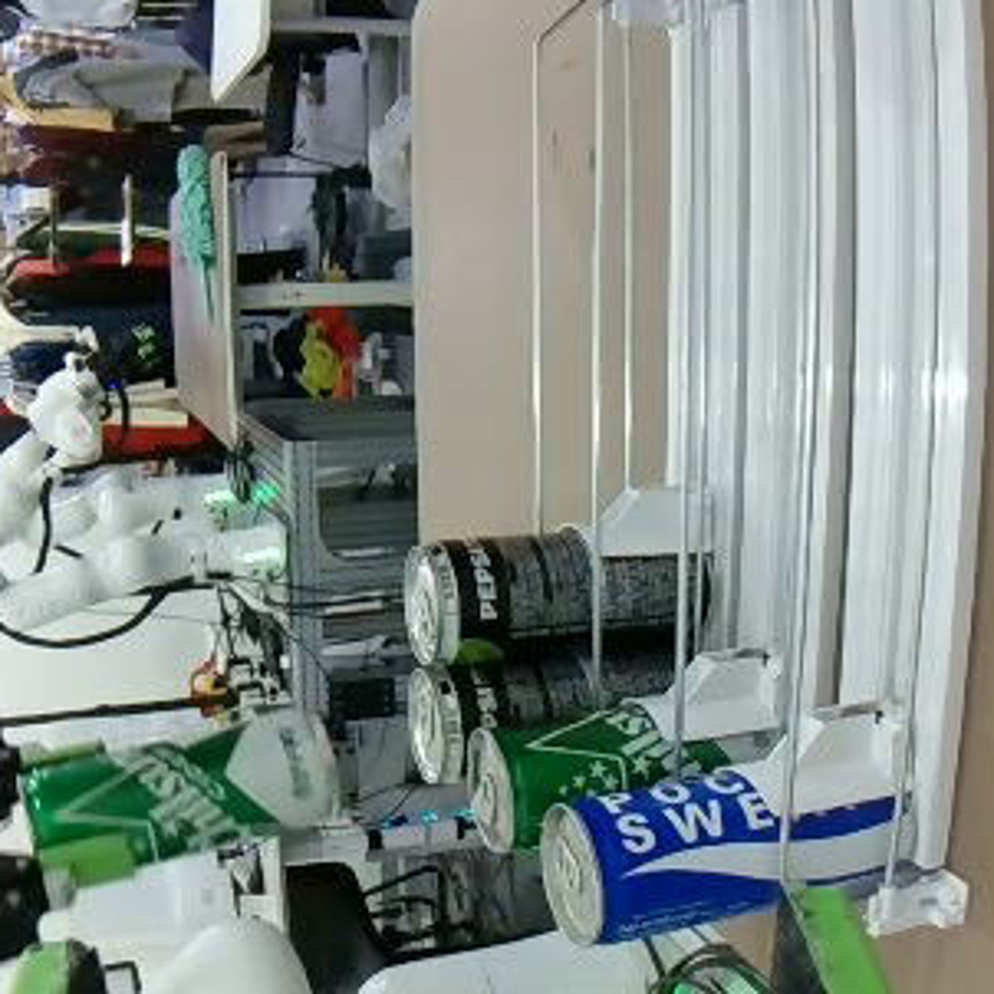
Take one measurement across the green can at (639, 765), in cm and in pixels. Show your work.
Actual span ~ 12.1 cm
Edges: (473, 793), (755, 747)
Span in the image = sqrt((755 - 473)**2 + (793 - 747)**2) = 286 px
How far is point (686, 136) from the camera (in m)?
0.534
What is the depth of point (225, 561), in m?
2.741
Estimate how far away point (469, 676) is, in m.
0.532
